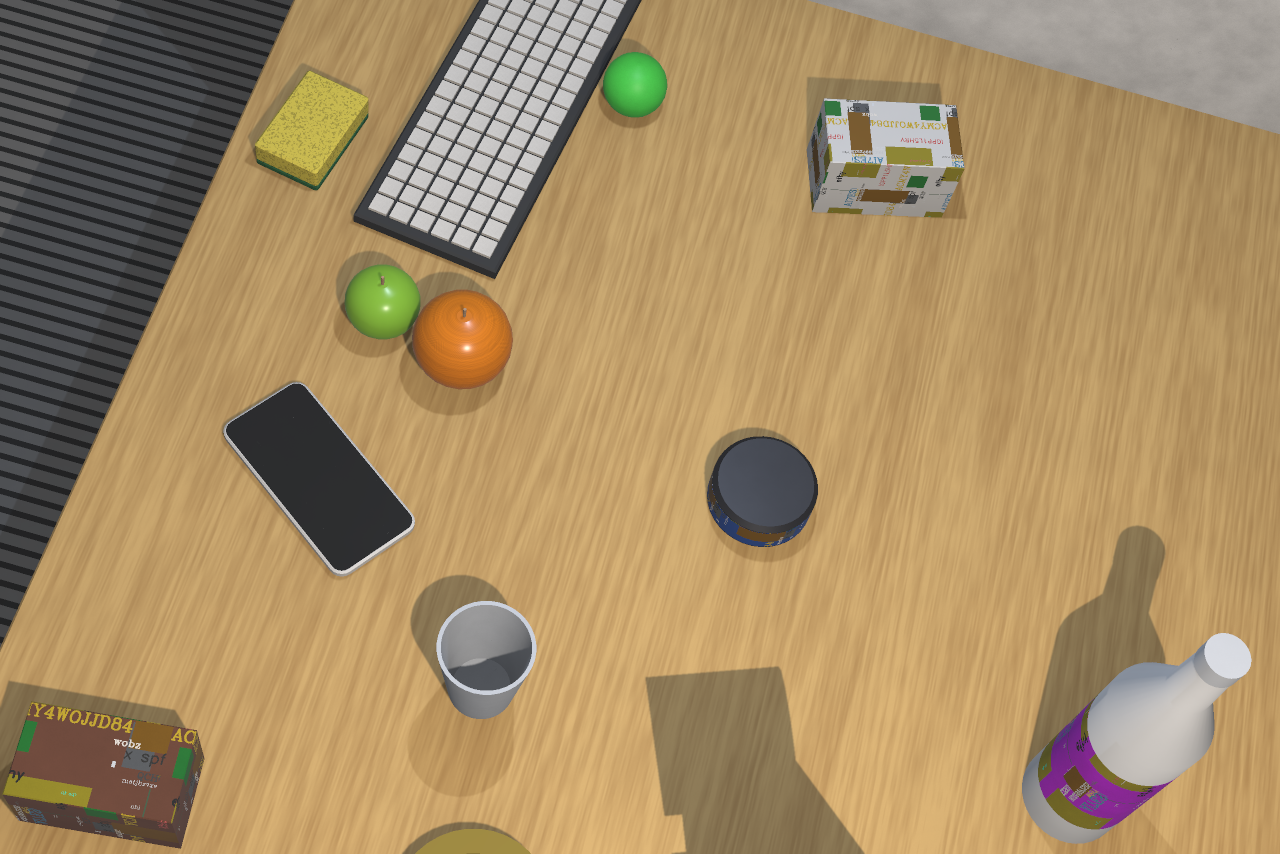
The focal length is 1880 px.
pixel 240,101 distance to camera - 8 ft.
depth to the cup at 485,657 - 5 ft.
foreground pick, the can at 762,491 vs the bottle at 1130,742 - The bottle.
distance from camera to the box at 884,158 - 5 ft.
